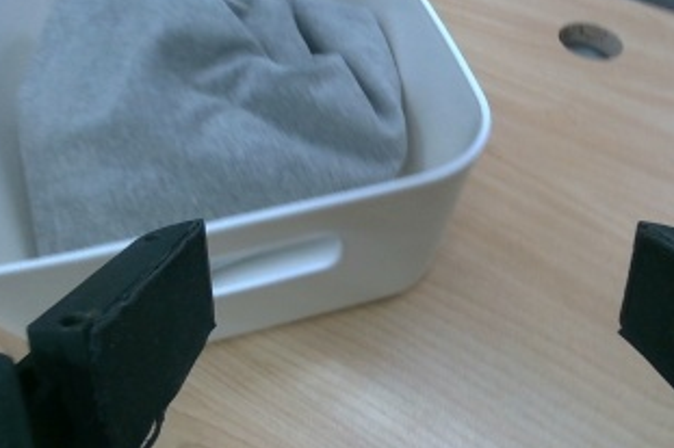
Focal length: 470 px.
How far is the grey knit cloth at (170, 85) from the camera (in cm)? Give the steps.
Physical size ≈ 17.6 cm
Edges: (20, 117), (385, 40)
Size in pixels = √((385 − 20)² + (117 − 40)²) = 373 px
Depth = focal length × physical size ÷ size in pixels = 470 × 17.6 ÷ 373 = 22.2 cm
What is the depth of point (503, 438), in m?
0.193
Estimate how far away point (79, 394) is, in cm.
5.8
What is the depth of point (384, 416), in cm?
19.7
